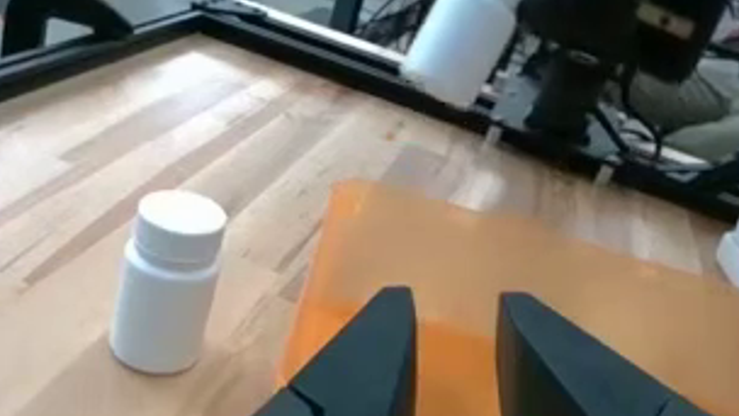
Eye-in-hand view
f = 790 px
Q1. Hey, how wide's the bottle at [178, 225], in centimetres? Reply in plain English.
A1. The real width of the bottle at [178, 225] is roughly 4 centimetres.

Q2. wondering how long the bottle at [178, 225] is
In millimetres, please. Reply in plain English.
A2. In the real world, the longest dimension of the bottle at [178, 225] is about 79 millimetres.

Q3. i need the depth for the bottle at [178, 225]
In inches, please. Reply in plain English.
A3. Along the camera's viewing axis, the bottle at [178, 225] is 12 inches out.

